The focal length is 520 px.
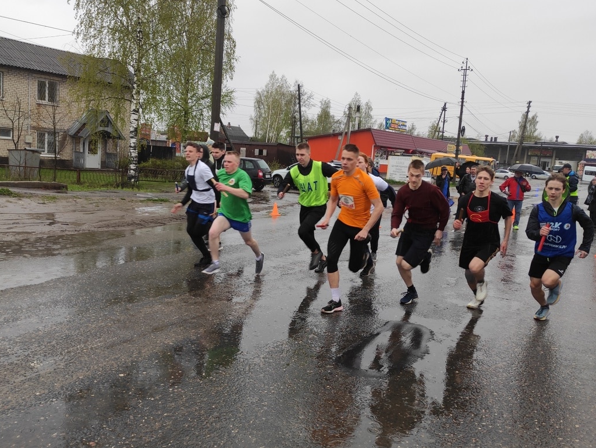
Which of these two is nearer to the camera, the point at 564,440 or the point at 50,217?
the point at 564,440

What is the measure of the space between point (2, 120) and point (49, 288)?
27263 mm

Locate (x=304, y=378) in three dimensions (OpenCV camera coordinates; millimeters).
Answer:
(48, 1228, 4166)

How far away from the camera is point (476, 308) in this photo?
6.63m

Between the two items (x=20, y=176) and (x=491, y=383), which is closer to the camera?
(x=491, y=383)

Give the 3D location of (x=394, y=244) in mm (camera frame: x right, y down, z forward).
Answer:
(2115, 461, 11557)

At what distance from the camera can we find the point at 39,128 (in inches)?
1203

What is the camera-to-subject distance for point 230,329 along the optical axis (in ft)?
17.1

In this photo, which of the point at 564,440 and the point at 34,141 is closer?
the point at 564,440

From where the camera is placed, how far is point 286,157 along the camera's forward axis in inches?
1936

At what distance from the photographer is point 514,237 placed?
1403cm

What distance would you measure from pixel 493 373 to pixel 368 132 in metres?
46.0

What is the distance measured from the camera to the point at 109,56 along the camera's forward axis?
70.9 feet

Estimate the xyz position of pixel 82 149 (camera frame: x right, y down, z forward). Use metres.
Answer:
(-13.54, -4.69, 32.69)

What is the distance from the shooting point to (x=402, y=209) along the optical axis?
21.4 ft

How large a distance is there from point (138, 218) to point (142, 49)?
11.1 meters

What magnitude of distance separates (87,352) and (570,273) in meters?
8.37

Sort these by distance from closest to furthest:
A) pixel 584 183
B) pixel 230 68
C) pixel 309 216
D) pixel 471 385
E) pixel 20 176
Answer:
pixel 471 385 → pixel 309 216 → pixel 20 176 → pixel 230 68 → pixel 584 183

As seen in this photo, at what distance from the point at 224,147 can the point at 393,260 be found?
12.3 ft

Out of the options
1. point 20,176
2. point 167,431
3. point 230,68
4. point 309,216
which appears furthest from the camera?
point 230,68

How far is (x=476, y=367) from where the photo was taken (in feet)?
15.4

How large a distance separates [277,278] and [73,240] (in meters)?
4.49

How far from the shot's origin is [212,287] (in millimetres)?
6837
